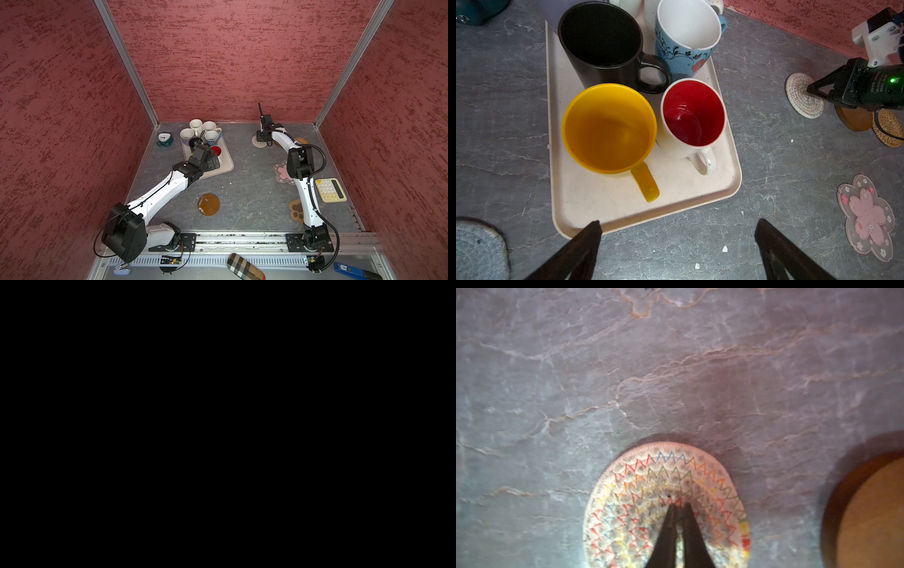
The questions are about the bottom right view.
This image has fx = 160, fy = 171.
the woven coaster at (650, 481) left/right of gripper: left
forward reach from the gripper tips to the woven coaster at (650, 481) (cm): 1.2
